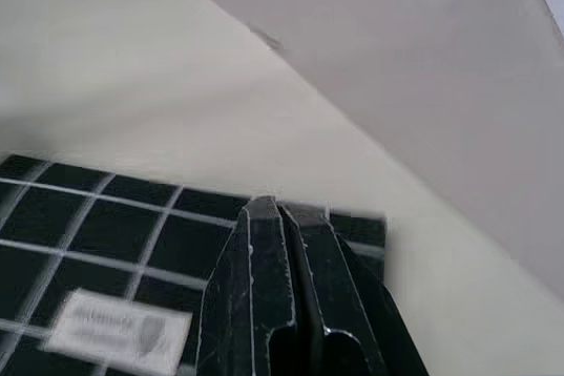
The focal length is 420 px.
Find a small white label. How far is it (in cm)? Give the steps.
Position in the image: (139, 339)
Edges: (58, 316), (183, 349)
Size in pixels = √((183 − 58)² + (349 − 316)²) = 129 px
Real size ≈ 5.4 cm
Depth = focal length × real size ÷ size in pixels = 420 × 5.4 ÷ 129 = 17.6 cm
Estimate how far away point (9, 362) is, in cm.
15.9
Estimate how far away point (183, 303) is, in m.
0.18
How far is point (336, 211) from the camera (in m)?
0.23
